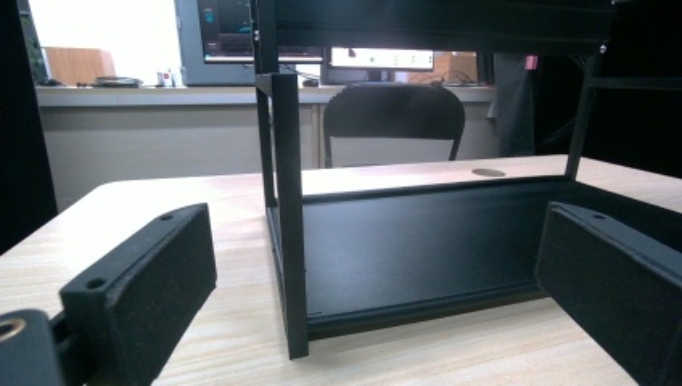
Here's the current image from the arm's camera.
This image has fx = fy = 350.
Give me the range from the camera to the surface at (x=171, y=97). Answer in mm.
1370 millimetres
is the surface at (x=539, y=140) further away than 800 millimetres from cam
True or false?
True
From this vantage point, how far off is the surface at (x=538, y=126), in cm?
149.0 centimetres
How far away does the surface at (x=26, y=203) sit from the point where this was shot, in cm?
103.3 centimetres
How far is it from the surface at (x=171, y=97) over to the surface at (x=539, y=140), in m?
1.537 metres
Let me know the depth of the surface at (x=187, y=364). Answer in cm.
17.5 centimetres
